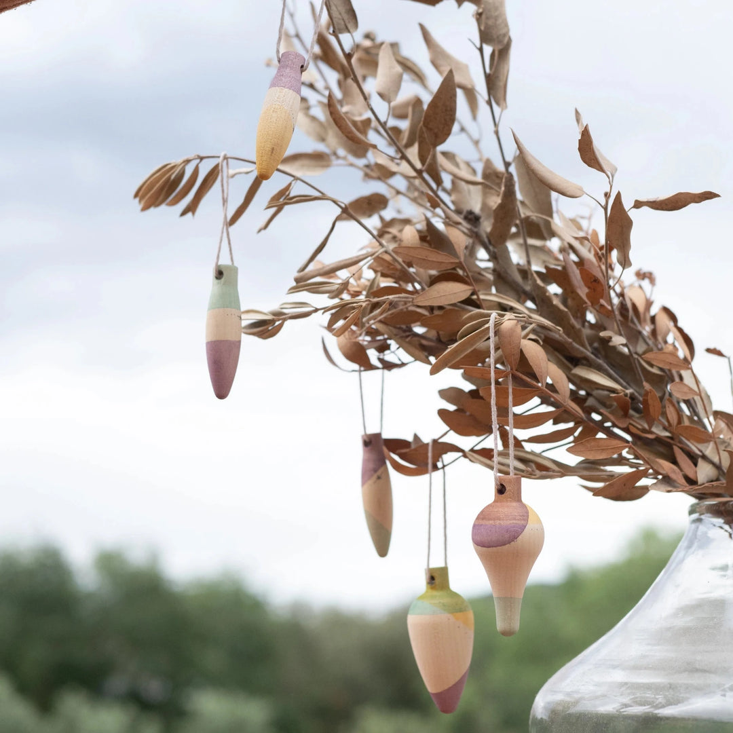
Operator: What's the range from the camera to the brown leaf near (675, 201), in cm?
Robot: Roughly 76.8 centimeters.
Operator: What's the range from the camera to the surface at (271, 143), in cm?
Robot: Roughly 70.3 centimeters.
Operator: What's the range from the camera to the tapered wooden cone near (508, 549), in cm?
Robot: Roughly 71.2 centimeters.
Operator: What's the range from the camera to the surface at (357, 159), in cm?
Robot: Roughly 100.2 centimeters.
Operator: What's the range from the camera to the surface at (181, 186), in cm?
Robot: Roughly 89.2 centimeters.
